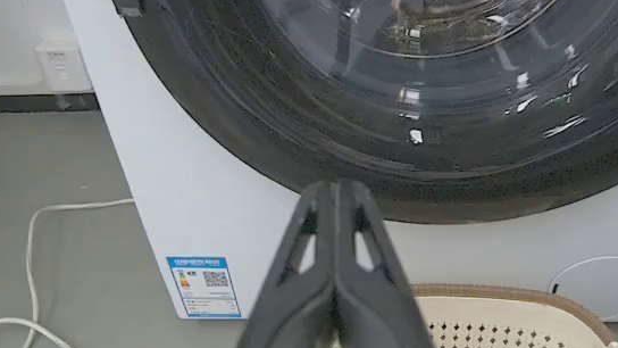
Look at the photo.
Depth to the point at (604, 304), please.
610 millimeters from the camera.

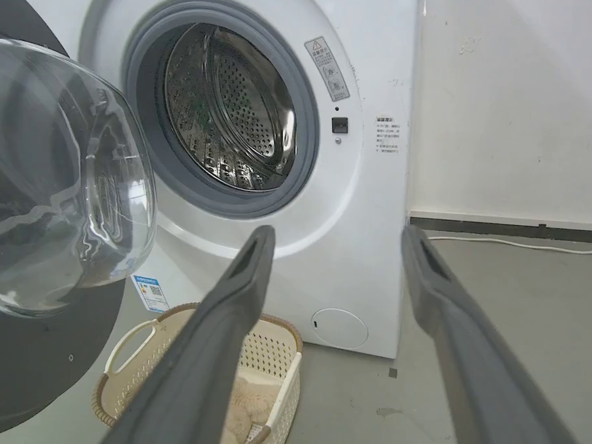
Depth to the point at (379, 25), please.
345 millimeters from the camera.

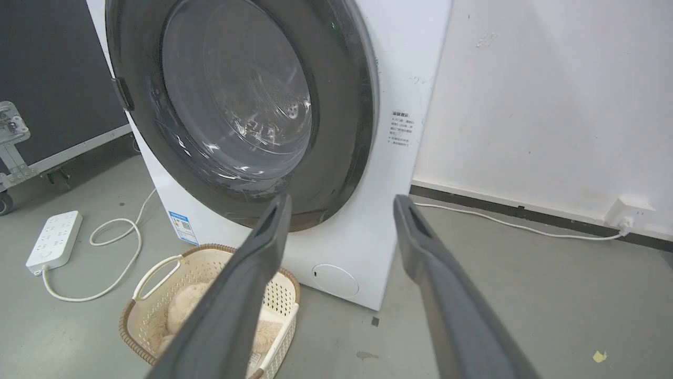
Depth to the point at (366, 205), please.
436 millimeters from the camera.

